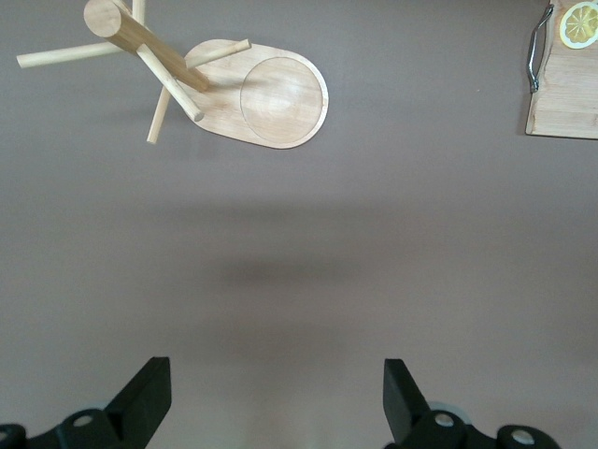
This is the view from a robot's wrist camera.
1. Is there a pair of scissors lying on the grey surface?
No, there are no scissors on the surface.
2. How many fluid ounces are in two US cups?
There are 16 US fluid ounces in two US cups.
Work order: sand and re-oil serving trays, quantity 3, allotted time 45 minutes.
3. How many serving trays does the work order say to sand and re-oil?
The work order says to sand and re-oil 3 serving trays.
4. camera to the surface at (482, 291) distance pls
Use a full sentence.
From the viewpoint of this photo, the surface at (482, 291) is 0.621 metres away.
5. Does the cutting board @ (565, 89) appear closer to the camera than the surface at (185, 374) in this picture? (Y/N)
Y
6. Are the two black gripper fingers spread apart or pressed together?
Spread apart
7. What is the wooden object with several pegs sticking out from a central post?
It is a wooden stand with pegs, like a mug tree.
8. Which of these two is further from the camera: the surface at (264, 423), the surface at (483, 24)? Use a full sentence.
Ranking the surface at (264, 423) and the surface at (483, 24) by depth, the farther comes out as the surface at (264, 423).
